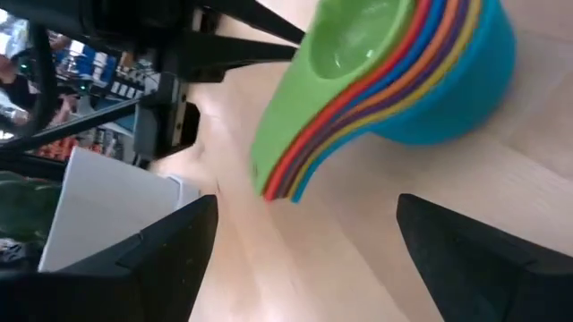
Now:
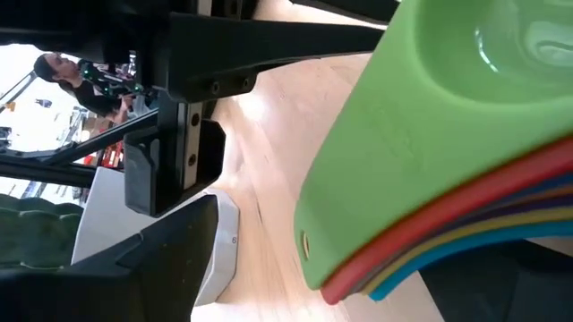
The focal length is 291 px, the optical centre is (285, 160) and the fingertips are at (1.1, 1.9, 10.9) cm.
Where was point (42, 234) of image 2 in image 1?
[17, 204]
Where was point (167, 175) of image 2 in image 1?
[162, 135]
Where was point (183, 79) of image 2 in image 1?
[188, 67]
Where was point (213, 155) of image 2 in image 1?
[191, 127]
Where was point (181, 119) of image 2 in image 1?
[174, 96]
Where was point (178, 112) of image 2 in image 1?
[172, 91]
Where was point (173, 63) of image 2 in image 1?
[183, 57]
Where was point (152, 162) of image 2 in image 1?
[159, 123]
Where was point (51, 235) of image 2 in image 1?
[26, 206]
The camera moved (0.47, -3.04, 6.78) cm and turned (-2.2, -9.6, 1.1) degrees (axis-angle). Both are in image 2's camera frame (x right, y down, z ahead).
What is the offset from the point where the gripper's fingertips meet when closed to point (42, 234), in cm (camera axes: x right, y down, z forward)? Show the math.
Match in image 1: (17, 204)
Lens distortion: small
Corrected for the turn = (17, 204) rotated by (2.2, 9.6, -1.1) degrees = (97, 192)
Disparity in x = 97 - 42 = 55 px
Pixels from centre = 97 - 285 = -188 px
Depth = (focal length · move right - pixels from centre · move ahead) / disparity = (291 · 0.47 - (-188) · 6.78) / 55 = (136.77 - (-1274.64)) / 55 = 1411.41 / 55 = 25.7 cm
Right of the camera ≈ -21.8 cm
Down from the camera ≈ 6.7 cm
Offset = (right, down, depth) - fingertips = (-21.8, 6.7, 25.7) - (1.1, 1.9, 10.9) = (-22.9, 4.8, 14.8) cm
Between the fingers? no
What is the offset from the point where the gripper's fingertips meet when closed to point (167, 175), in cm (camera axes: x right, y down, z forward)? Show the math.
Match in image 1: (162, 135)
Lens distortion: small
Corrected for the turn = (162, 135) rotated by (2.2, 9.6, -1.1) degrees = (215, 127)
Disparity in x = 215 - 167 = 48 px
Pixels from centre = 215 - 285 = -70 px
Depth = (focal length · move right - pixels from centre · move ahead) / disparity = (291 · 0.47 - (-70) · 6.78) / 48 = (136.77 - (-474.6)) / 48 = 611.37 / 48 = 12.7 cm
Right of the camera = (x - centre x) · depth / focal length = (167 - 285) · 12.7 / 291 = -5.1 cm
Down from the camera = (y - centre y) · depth / focal length = (175 - 160) · 12.7 / 291 = 0.7 cm
Offset = (right, down, depth) - fingertips = (-5.1, 0.7, 12.7) - (1.1, 1.9, 10.9) = (-6.2, -1.2, 1.8) cm
Between the fingers? no
